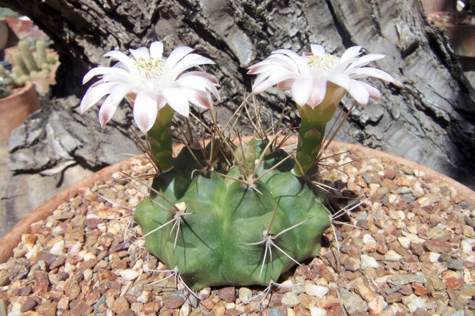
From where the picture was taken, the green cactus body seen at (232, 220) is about 188 millimeters away.
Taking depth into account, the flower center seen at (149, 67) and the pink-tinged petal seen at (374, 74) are 76 millimeters apart.
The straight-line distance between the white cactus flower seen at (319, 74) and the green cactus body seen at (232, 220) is 60 millimeters.
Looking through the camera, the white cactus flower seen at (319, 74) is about 182 millimeters away.
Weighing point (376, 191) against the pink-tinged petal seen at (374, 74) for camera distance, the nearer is the pink-tinged petal seen at (374, 74).
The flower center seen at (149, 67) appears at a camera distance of 180 millimeters.
